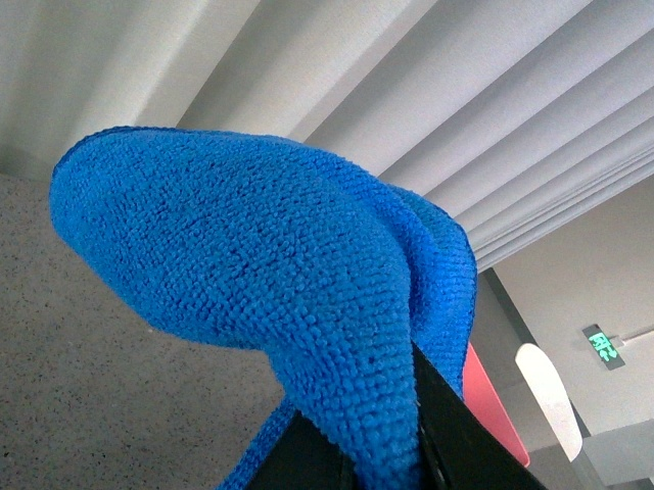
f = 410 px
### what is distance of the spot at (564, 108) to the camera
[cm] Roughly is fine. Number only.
57

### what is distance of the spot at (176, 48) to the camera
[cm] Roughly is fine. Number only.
35

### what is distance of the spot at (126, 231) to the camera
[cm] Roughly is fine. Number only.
9

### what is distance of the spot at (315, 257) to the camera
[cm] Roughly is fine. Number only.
8

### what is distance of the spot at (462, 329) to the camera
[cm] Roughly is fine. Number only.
11

